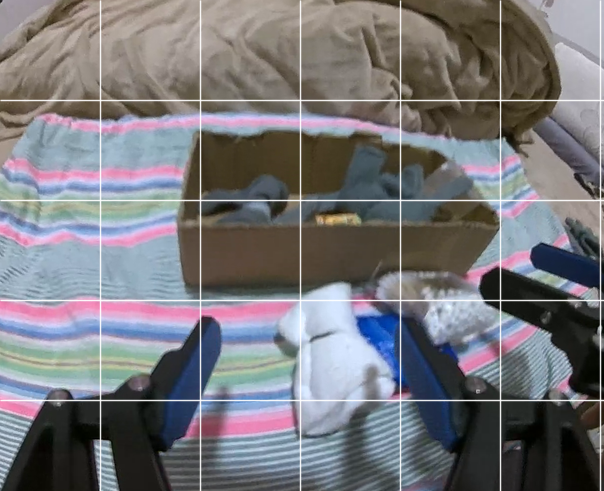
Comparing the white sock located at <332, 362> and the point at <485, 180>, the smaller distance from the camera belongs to the white sock located at <332, 362>.
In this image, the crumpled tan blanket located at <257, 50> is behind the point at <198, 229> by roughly 19.8 cm.
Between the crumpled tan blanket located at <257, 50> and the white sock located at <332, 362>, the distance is 40.8 cm.
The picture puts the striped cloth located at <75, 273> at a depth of 19.2 cm.
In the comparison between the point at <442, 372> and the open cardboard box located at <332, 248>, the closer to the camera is the point at <442, 372>.
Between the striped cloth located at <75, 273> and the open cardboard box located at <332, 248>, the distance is 20.2 cm.
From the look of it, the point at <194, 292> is 21.2 cm from the camera.
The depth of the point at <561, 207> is 52.7 cm.
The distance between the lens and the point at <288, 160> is 27.9 cm.
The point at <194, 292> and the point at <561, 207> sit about 77.9 cm from each other.
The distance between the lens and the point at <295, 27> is 35.8 cm.
